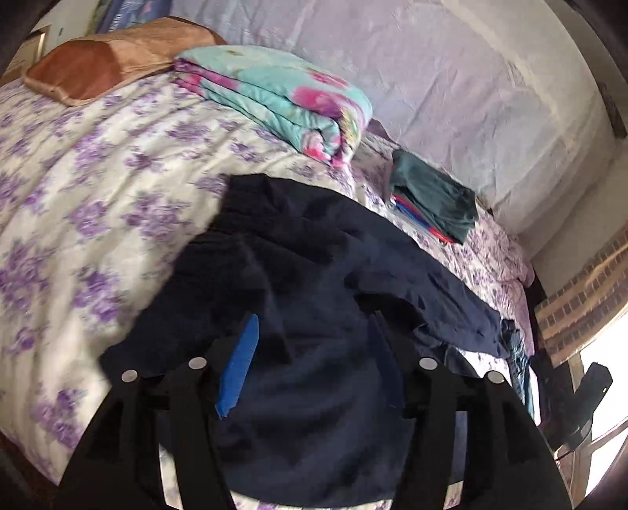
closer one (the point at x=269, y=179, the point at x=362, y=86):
point at x=269, y=179
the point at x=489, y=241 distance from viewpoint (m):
0.738
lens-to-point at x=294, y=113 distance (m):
0.381
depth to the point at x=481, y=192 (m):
0.705
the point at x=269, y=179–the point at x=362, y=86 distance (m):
0.603
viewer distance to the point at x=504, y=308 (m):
0.640
